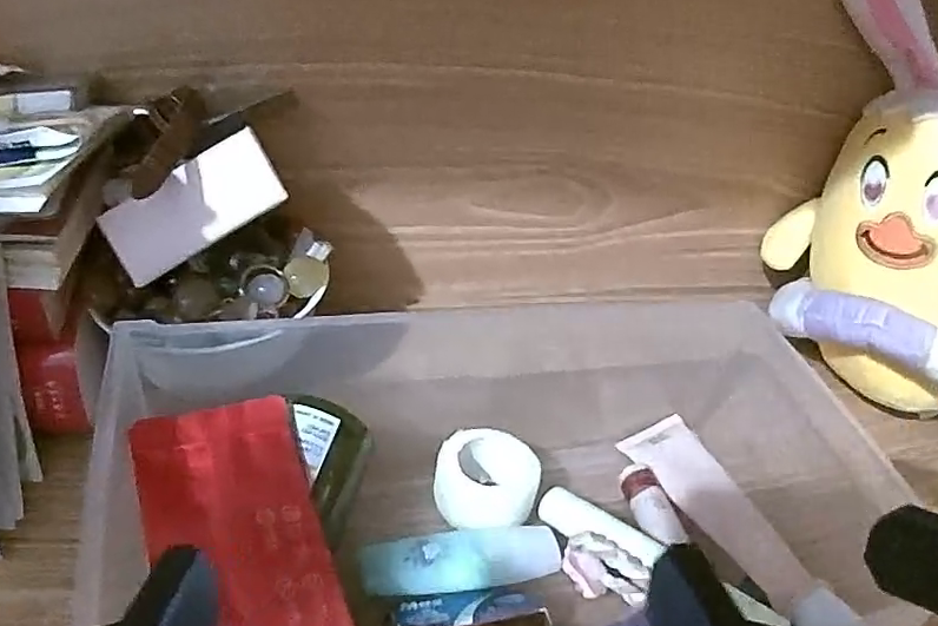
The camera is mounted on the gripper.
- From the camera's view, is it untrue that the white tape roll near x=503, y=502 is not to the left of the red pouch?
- No.
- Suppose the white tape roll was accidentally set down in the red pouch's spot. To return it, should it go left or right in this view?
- Right.
